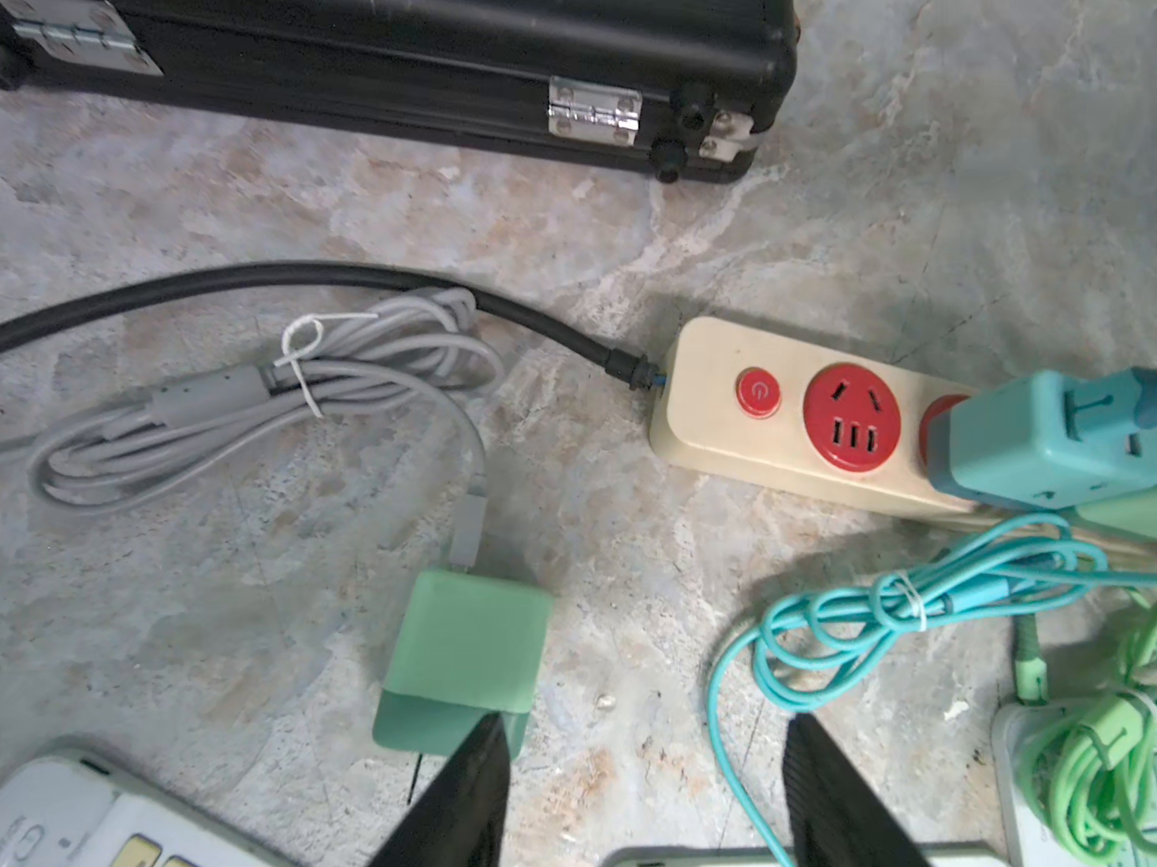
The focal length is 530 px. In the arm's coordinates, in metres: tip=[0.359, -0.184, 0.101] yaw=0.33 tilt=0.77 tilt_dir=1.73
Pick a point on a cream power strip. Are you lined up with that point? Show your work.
Cream power strip: pixel (779, 413)
Where the gripper would land, going straight down: (602, 665)
Gap right in the image ≈ 0.059 m
Gap up in the image ≈ 0.080 m
Image right, in the arm's axes = (cos(yaw), sin(yaw)) = (cos(0.33), sin(0.33)) = (0.946, 0.324)
Image up, in the arm's axes = (-sin(yaw), cos(yaw)) = (-0.324, 0.946)
Move = gap right × image right + gap up × image up = 0.059 × (0.946, 0.324) + 0.080 × (-0.324, 0.946) = (0.030, 0.095) m
Target = tip + move = (0.359, -0.184) + (0.030, 0.095) = (0.389, -0.089) m
Length of the move = √(0.030² + 0.095²) = 0.100 m
Lined up (within 0.02 m)? 0.100 ≥ 0.02, so no
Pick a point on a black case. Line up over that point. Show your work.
Black case: pixel (444, 45)
Where the gripper would land, going straight down: (602, 665)
Gap right in the image ≈ -0.059 m
Gap up in the image ≈ 0.183 m
Image right, in the arm's axes = (cos(yaw), sin(yaw)) = (cos(0.33), sin(0.33)) = (0.946, 0.324)
Image up, in the arm's axes = (-sin(yaw), cos(yaw)) = (-0.324, 0.946)
Move = gap right × image right + gap up × image up = -0.059 × (0.946, 0.324) + 0.183 × (-0.324, 0.946) = (-0.115, 0.154) m
Target = tip + move = (0.359, -0.184) + (-0.115, 0.154) = (0.244, -0.030) m
Length of the move = √((-0.115)² + 0.154²) = 0.192 m
Lined up to begin with (within 0.02 m)? 0.192 ≥ 0.02, so no
